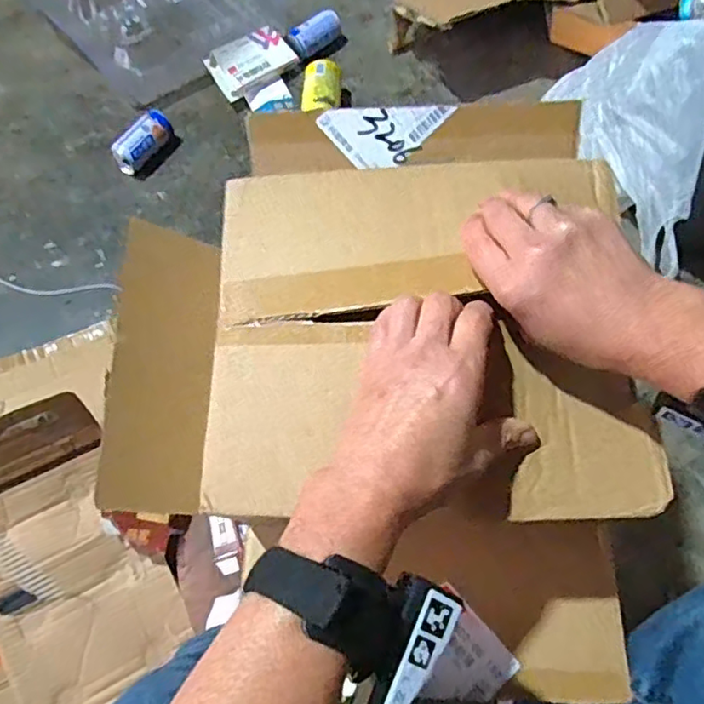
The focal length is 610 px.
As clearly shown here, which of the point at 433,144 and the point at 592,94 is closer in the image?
the point at 433,144

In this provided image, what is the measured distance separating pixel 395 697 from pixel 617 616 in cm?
24.2

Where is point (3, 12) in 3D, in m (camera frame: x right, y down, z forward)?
(-0.656, -0.640, 1.145)

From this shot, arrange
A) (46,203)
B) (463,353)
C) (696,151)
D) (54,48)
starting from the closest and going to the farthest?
(463,353) < (696,151) < (46,203) < (54,48)

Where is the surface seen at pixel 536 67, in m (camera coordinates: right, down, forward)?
(0.376, -0.579, 1.244)

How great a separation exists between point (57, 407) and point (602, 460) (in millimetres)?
545

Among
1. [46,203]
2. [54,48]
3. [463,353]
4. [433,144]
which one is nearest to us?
[463,353]

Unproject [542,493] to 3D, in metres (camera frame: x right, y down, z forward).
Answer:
(0.112, 0.083, 0.360)

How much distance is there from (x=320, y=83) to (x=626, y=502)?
2.930ft

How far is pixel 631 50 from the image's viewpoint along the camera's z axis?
0.946 meters

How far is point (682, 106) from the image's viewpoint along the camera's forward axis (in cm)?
85.7

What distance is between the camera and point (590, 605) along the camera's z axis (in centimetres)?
44.5

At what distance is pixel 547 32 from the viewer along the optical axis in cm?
119.6

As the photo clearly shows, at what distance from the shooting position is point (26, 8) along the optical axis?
114.8 centimetres

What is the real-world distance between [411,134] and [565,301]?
0.869 feet

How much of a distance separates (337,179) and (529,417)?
0.212 meters

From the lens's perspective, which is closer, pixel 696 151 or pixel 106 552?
pixel 106 552

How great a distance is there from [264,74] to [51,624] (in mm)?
912

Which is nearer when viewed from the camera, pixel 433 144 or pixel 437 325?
pixel 437 325

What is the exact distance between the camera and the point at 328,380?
0.381m

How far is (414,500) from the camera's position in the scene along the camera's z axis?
0.289 meters

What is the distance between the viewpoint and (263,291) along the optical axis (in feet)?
1.327

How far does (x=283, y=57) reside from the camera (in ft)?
3.633
